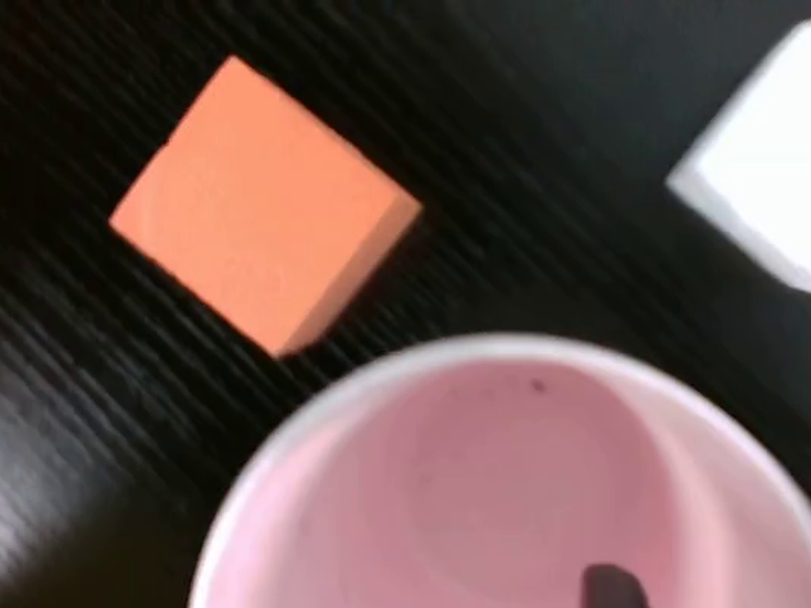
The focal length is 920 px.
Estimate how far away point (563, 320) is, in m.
0.205
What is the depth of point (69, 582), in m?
0.221
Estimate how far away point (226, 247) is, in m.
0.175
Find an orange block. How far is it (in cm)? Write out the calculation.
Position in the image: (258, 206)
Edges: (196, 295), (329, 128)
Apparent size = √((329 − 196)² + (295 − 128)²) = 213 px
Actual size ≈ 4.0 cm
Distance from the camera = focal length × actual size ÷ apparent size = 920 × 4.0 ÷ 213 = 17.3 cm
